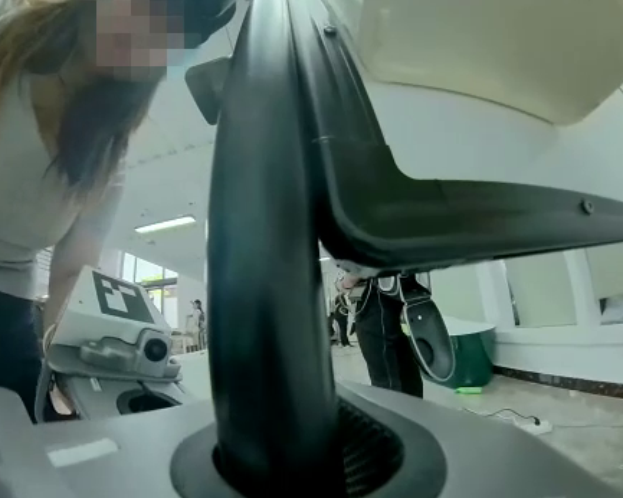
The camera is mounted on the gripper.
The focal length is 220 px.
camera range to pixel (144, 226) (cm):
305
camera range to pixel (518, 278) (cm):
144
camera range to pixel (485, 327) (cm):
148
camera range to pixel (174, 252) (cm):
483
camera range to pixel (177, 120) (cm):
187
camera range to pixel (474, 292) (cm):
196
